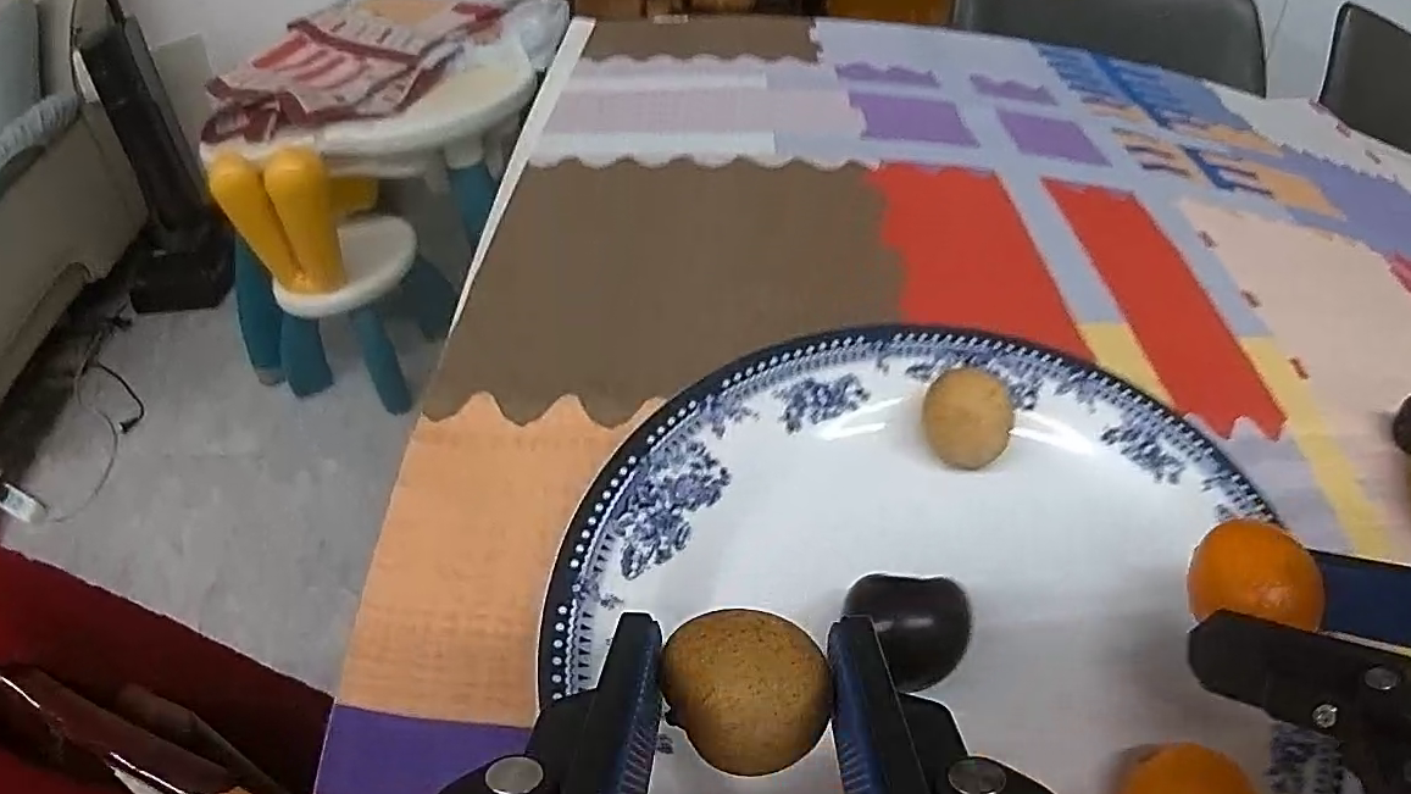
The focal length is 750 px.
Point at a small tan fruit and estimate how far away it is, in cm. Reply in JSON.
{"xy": [966, 407], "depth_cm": 20.6}
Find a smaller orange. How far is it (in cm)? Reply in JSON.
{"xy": [1250, 567], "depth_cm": 14.8}
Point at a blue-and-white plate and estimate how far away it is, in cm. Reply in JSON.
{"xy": [789, 473], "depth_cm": 21.0}
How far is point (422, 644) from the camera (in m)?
0.173
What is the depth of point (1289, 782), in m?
0.142
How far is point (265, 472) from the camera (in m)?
1.113
